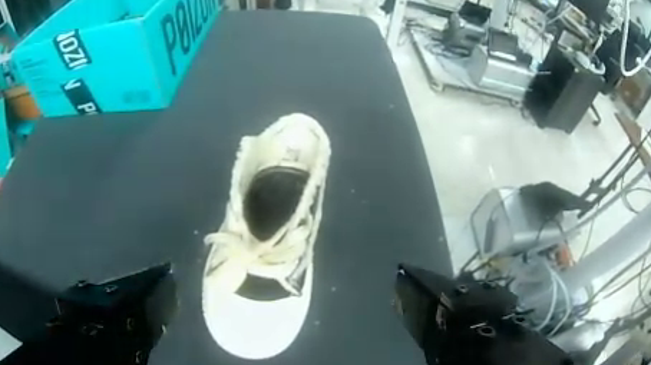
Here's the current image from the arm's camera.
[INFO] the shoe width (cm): 8
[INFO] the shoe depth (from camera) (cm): 23
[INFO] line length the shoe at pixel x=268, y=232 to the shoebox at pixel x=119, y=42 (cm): 32
